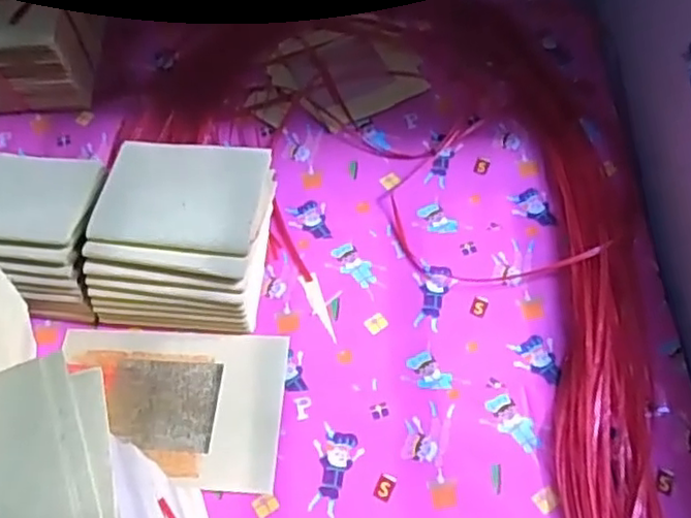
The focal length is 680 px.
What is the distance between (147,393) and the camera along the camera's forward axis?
2.157 feet

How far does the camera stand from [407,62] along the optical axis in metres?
0.849

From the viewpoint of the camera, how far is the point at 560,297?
697mm

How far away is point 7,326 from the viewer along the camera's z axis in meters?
0.560

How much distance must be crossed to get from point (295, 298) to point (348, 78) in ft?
0.969

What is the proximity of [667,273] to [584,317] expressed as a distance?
0.429 ft

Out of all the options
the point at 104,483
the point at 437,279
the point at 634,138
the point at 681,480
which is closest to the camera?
the point at 104,483

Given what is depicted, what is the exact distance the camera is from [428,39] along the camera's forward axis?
0.874m

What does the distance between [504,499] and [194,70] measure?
0.616 meters

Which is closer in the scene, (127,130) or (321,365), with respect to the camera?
(321,365)

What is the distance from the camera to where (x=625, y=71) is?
837 millimetres

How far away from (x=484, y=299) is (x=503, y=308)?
0.021 m

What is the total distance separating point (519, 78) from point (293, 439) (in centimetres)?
51.0

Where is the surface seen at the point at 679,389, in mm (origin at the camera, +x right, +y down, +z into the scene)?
(320, 125, 650)

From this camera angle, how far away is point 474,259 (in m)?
0.728

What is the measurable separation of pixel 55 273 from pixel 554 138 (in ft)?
1.823

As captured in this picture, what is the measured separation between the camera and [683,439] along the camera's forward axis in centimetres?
62.1

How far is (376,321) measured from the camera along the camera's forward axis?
693 millimetres

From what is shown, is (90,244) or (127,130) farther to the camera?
(127,130)

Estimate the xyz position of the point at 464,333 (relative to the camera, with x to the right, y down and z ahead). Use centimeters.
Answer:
(12.0, 7.6, 68.4)

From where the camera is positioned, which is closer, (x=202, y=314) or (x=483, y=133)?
(x=202, y=314)

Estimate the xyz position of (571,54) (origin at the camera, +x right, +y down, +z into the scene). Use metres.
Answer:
(0.286, -0.259, 0.858)

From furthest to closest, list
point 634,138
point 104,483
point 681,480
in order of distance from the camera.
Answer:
point 634,138, point 681,480, point 104,483
